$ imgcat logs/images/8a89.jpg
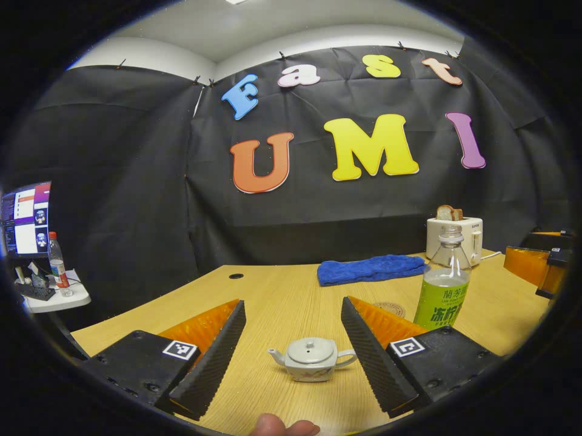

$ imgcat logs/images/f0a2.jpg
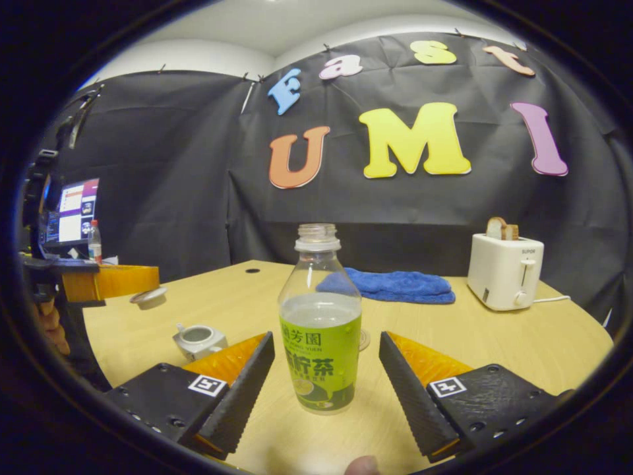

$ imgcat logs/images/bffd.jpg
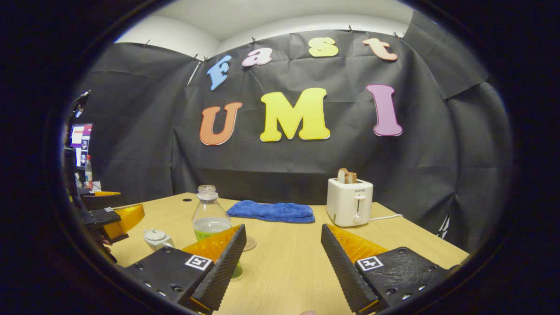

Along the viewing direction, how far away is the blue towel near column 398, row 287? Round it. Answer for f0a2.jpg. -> The range from the camera to the blue towel near column 398, row 287 is 49 cm.
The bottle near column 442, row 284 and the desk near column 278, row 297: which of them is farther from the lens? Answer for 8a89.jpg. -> For the bottle near column 442, row 284 versus the desk near column 278, row 297, the deeper object is the desk.
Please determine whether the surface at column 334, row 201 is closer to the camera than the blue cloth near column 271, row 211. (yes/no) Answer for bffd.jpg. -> yes
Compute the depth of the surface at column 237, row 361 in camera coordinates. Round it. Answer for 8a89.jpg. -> From where the picture was taken, the surface at column 237, row 361 is about 20 cm away.
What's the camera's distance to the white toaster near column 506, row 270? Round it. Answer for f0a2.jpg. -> The white toaster near column 506, row 270 sits 27 cm from the camera.
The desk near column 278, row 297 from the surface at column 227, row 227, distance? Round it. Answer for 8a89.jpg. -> The distance separating the desk near column 278, row 297 and the surface at column 227, row 227 is roughly 50 cm.
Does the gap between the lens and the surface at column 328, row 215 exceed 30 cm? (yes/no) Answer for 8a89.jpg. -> yes
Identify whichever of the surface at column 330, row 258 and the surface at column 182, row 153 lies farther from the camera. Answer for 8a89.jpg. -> Given the surface at column 330, row 258 and the surface at column 182, row 153, the farther one from the lens is the surface at column 182, row 153.
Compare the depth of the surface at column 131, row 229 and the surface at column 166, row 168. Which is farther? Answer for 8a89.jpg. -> As for the surface at column 131, row 229 and the surface at column 166, row 168, the farther away is the surface at column 166, row 168.
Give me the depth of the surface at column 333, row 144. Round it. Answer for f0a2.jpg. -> Relative to the camera, the surface at column 333, row 144 sits at a depth of 77 cm.
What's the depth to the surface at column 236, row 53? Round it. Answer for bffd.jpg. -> The distance between the lens and the surface at column 236, row 53 is 104 cm.
